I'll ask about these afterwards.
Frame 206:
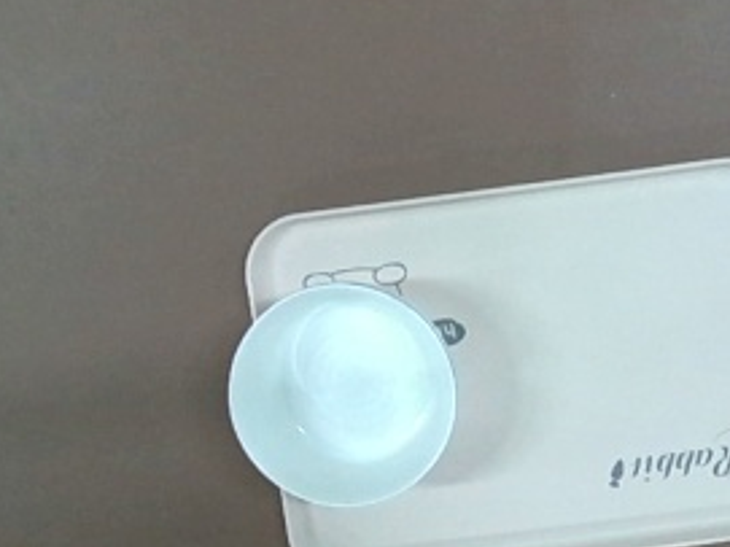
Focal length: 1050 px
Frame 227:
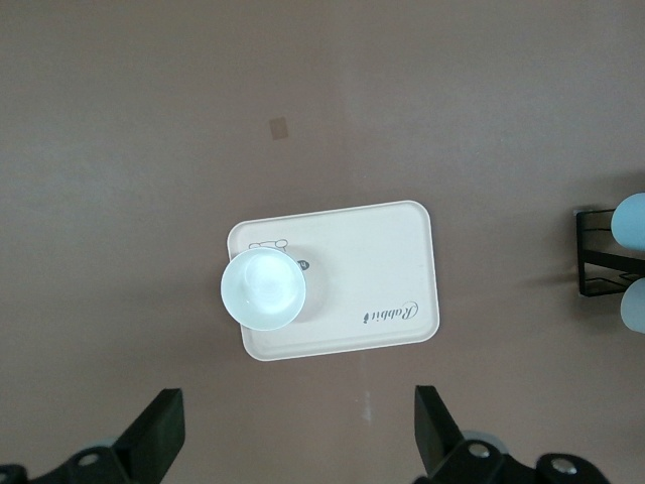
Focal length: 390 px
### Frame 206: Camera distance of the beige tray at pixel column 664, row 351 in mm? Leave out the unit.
579

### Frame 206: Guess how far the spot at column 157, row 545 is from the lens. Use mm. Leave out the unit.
634

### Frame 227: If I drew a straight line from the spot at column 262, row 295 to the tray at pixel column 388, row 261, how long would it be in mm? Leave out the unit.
197

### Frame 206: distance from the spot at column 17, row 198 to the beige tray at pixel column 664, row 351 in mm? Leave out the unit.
377

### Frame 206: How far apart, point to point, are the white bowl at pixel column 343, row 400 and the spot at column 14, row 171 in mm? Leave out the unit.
227

